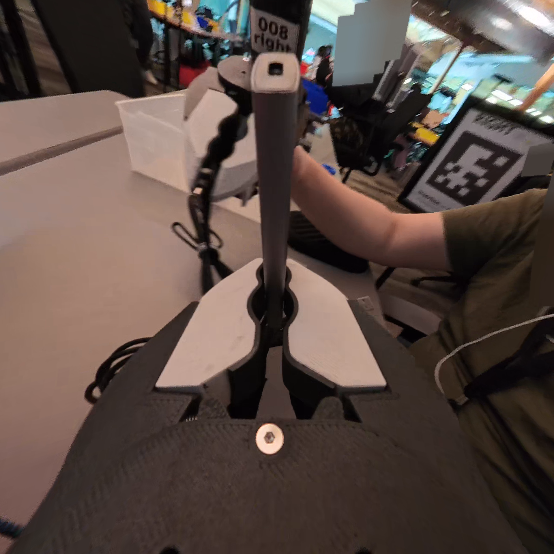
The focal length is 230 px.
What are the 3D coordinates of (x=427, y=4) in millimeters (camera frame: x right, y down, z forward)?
(2787, -5042, 4296)

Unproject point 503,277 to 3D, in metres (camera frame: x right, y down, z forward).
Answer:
(0.335, 0.001, 0.344)

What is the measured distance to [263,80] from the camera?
46 mm

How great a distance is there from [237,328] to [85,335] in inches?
8.21

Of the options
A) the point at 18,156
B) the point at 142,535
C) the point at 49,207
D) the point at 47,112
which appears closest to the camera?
the point at 142,535

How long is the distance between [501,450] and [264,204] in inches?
16.58

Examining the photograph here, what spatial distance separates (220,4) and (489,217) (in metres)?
6.475

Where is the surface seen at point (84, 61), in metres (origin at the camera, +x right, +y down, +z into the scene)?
(-0.586, -0.654, 0.707)

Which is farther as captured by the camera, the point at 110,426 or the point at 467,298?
the point at 467,298

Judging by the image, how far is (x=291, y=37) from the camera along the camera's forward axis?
18.0 cm

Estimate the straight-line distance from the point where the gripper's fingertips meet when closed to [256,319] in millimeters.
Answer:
63

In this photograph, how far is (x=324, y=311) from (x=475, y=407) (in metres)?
0.374

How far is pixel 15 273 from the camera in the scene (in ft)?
0.748

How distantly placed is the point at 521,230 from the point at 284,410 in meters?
0.406

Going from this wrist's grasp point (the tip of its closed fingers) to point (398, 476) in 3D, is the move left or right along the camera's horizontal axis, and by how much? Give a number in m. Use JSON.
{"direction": "right", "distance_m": 0.024}

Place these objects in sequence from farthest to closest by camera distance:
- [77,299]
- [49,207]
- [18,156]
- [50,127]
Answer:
[50,127] > [18,156] > [49,207] > [77,299]

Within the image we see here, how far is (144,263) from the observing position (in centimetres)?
28.8

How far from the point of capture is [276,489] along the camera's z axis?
1.69 inches

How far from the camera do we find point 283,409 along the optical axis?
0.225 m

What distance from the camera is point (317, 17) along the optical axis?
4.399 metres

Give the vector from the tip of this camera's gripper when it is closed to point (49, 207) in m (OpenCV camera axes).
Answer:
(-0.292, -0.080, 0.155)

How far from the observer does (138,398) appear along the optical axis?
0.061m

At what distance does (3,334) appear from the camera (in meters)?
0.191

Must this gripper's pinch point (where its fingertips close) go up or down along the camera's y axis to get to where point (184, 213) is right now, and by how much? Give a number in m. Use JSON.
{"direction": "up", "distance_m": 0.096}

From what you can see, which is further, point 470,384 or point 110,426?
point 470,384

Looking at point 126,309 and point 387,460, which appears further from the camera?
point 126,309

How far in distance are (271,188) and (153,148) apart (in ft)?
1.373
